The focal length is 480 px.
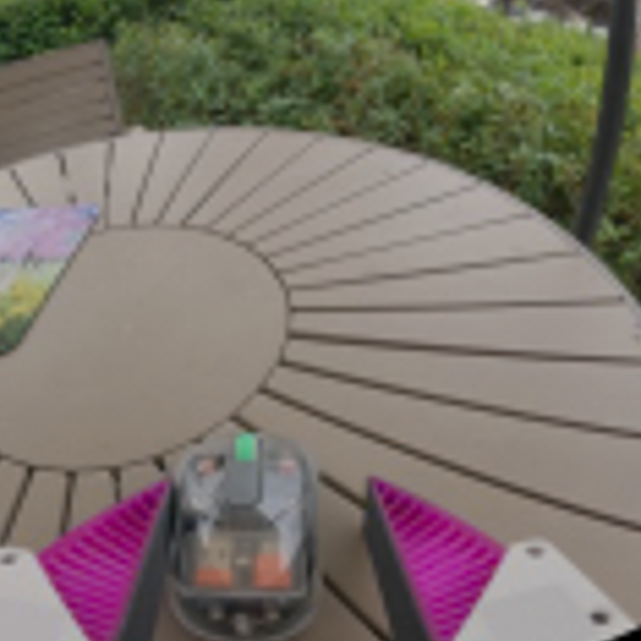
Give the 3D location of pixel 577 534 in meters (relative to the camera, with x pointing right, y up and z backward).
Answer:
(0.131, -0.106, -0.196)

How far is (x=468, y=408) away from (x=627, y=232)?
143.3cm

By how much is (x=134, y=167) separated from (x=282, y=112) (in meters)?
1.850

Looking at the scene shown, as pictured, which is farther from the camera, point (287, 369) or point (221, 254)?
point (221, 254)

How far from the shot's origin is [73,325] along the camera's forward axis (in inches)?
11.83

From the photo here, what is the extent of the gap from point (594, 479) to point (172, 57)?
275.1 centimetres

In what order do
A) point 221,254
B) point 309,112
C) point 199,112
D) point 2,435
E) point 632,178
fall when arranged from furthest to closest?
point 199,112 > point 309,112 > point 632,178 > point 221,254 > point 2,435

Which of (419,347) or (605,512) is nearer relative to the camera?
(605,512)

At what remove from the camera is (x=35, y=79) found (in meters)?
0.873

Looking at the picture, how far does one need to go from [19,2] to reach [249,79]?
1.998 m

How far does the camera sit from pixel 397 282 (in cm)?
35.4

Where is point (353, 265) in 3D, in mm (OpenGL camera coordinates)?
(26, 42, -369)

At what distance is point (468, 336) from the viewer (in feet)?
1.014

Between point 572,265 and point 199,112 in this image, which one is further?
point 199,112

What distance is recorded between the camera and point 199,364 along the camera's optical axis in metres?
0.280

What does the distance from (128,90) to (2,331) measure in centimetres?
275.3

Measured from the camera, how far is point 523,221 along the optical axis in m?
0.447

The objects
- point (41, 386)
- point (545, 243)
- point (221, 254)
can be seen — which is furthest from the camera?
point (545, 243)

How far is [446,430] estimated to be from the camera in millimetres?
250

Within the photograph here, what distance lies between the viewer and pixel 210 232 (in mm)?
401

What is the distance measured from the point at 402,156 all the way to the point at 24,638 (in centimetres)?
59.4

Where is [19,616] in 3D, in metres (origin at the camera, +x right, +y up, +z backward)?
(-0.059, -0.062, -0.069)

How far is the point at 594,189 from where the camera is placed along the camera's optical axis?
2.523 feet
